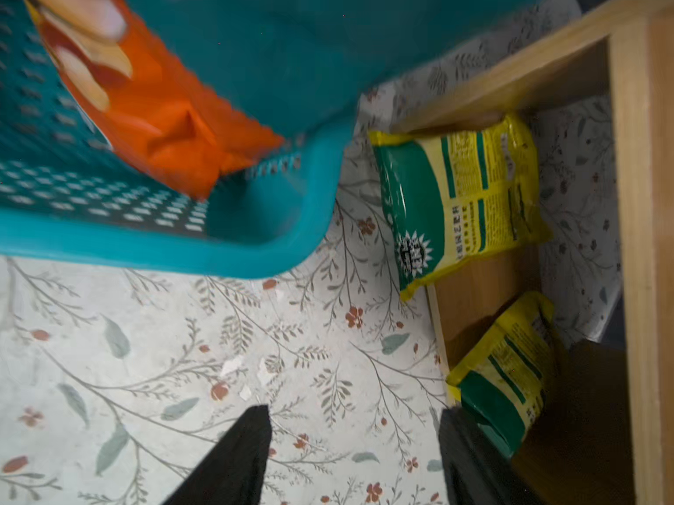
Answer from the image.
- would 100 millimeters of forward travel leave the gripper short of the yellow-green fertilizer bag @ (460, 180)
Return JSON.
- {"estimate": true}
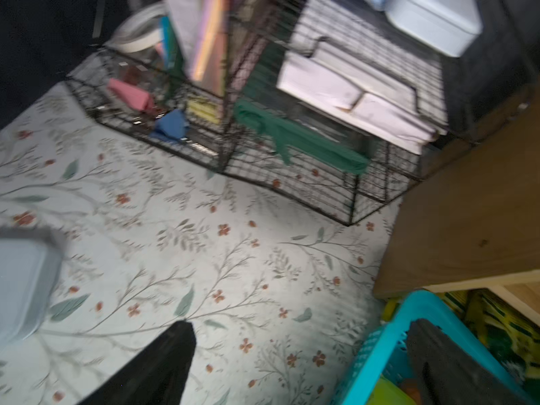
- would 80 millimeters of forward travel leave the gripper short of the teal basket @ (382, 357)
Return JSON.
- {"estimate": false}
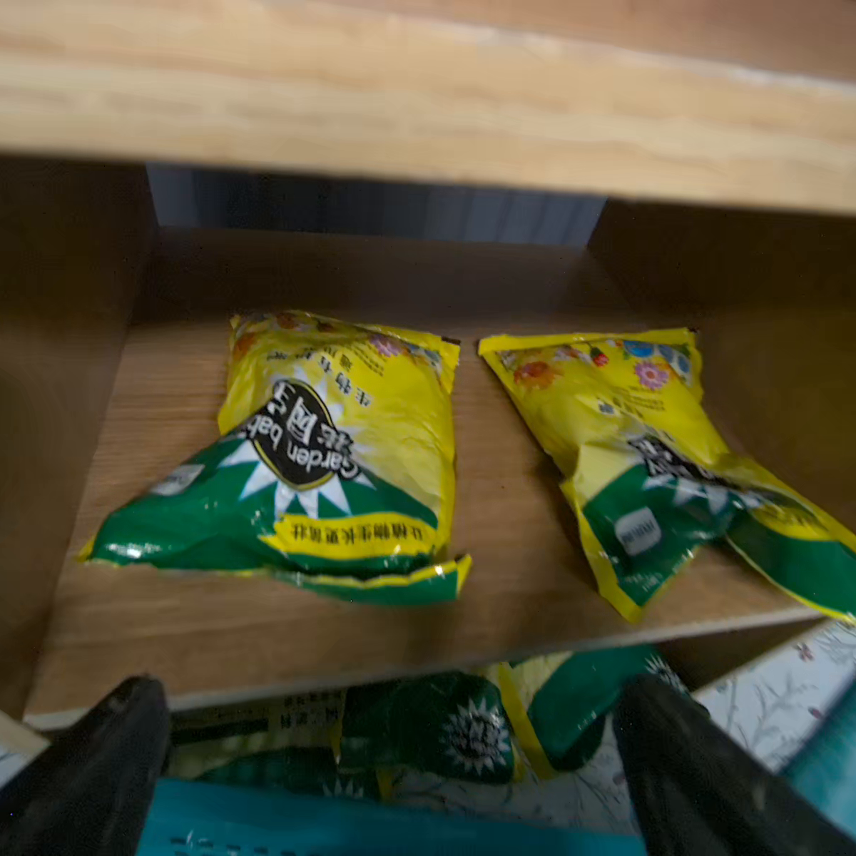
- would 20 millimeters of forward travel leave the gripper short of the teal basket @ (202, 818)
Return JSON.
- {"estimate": true}
